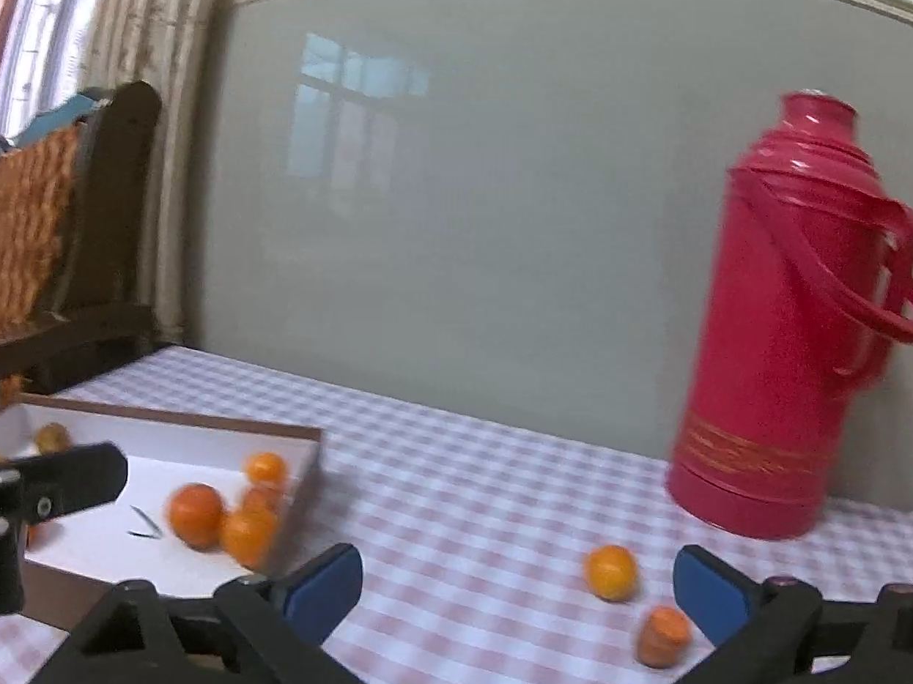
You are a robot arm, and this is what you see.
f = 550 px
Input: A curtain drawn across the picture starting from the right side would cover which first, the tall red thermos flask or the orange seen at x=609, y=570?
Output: The tall red thermos flask.
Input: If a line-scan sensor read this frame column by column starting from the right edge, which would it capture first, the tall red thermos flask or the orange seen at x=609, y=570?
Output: The tall red thermos flask.
